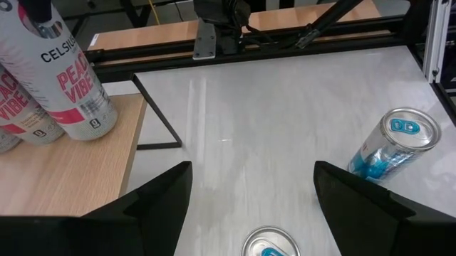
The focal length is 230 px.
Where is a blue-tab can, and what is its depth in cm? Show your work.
Location: (392, 146)
Edge pixels: (374, 128), (408, 162)
Size in the image = sqrt((408 - 374)^2 + (162 - 128)^2) = 48 px
Real size ≈ 4.9 cm
Distance from the camera = focal length * real size / size in the image = 230 * 4.9 / 48 = 23.5 cm
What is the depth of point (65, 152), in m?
0.259
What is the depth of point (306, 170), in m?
0.363
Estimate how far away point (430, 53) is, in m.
0.409
